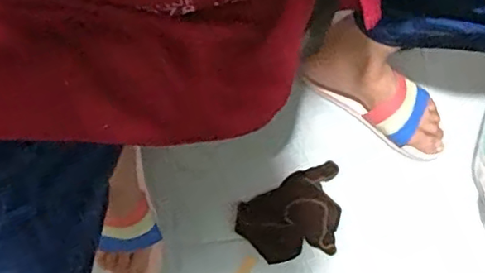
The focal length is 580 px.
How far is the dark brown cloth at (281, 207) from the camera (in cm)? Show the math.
Edge pixels: (235, 213), (341, 213)
Real size ≈ 15.2 cm
Size in the image = 341 - 235 = 106 px
Depth = focal length × real size / size in the image = 580 × 15.2 / 106 = 83.2 cm
